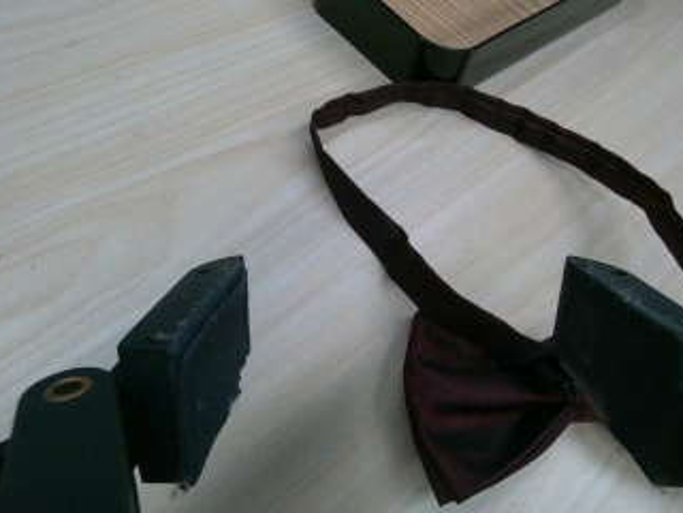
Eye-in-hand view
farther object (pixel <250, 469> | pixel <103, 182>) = Pixel <103, 182>.
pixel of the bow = <477, 407>
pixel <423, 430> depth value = 134mm.
